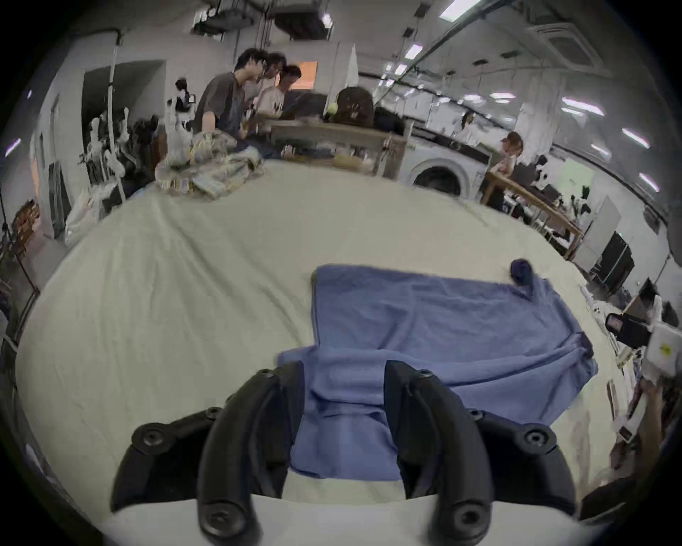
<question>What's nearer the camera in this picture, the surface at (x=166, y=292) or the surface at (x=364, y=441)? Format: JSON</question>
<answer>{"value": "surface at (x=364, y=441)"}</answer>
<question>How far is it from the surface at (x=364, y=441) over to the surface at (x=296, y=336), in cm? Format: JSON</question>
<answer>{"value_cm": 13}</answer>
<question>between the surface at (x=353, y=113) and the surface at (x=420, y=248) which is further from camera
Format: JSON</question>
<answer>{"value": "surface at (x=353, y=113)"}</answer>
